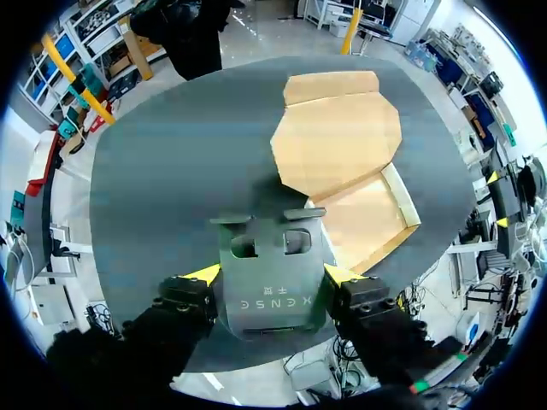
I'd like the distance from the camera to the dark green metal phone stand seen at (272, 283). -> It's 87 millimeters away.
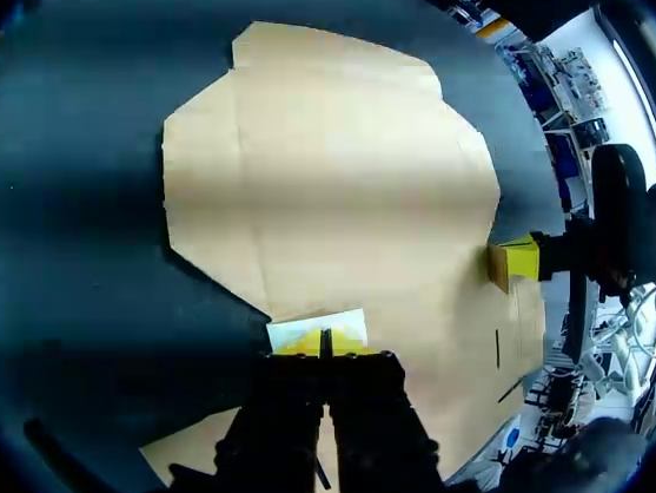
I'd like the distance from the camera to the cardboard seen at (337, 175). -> It's 128 millimeters away.
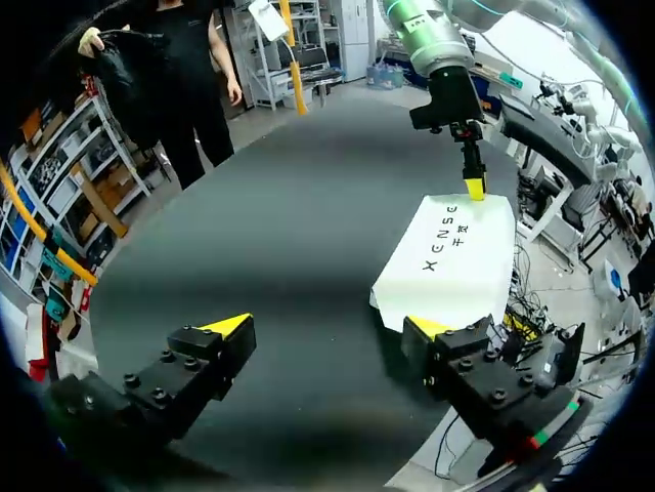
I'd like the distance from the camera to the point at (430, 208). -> It's 302 millimeters away.
